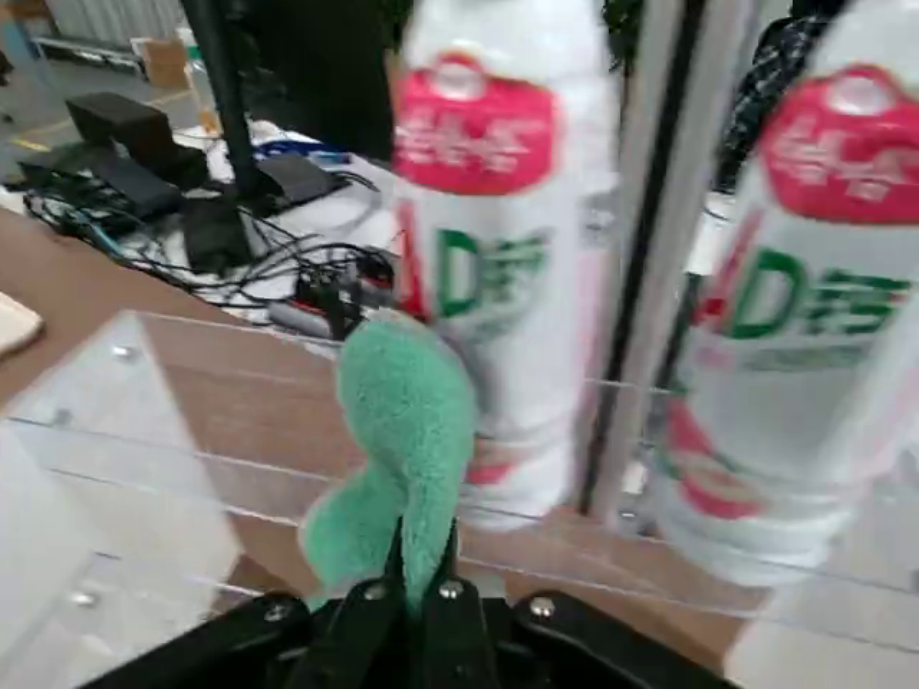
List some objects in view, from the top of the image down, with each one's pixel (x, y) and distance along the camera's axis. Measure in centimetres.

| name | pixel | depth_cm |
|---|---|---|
| black computer monitor | [312, 68] | 77.8 |
| white plastic bottle | [507, 127] | 12.2 |
| black box | [141, 132] | 88.1 |
| black box | [213, 228] | 76.8 |
| white plastic bottle | [797, 392] | 14.3 |
| clear acrylic rack | [181, 461] | 20.9 |

